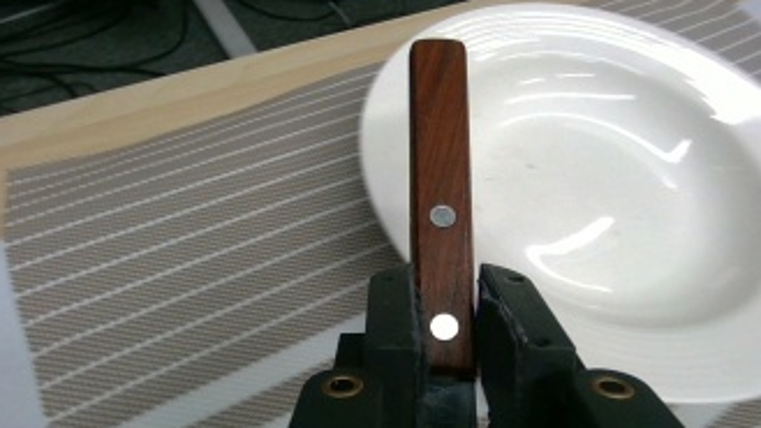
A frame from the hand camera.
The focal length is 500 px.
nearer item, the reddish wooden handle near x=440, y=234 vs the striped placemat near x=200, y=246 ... the reddish wooden handle
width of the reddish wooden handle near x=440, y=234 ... 1.2 centimetres
